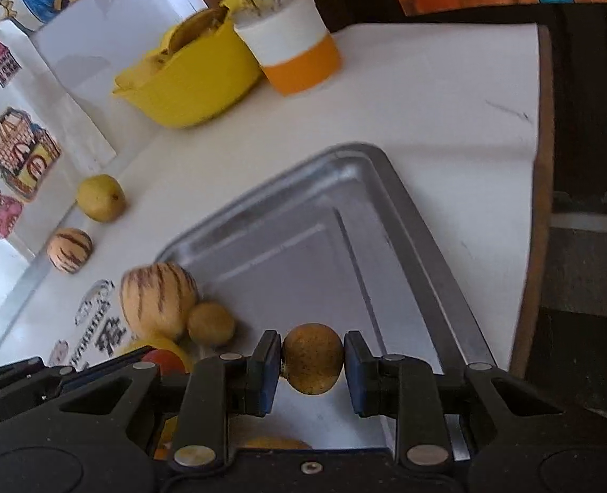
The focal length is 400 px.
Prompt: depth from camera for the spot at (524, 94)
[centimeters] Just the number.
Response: 24.8

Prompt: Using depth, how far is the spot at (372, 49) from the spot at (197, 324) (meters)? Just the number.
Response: 0.339

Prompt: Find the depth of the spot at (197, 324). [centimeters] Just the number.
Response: 22.9

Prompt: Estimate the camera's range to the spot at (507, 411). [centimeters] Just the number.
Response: 6.4

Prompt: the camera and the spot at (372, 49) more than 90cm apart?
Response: no

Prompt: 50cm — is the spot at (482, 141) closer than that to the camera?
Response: yes

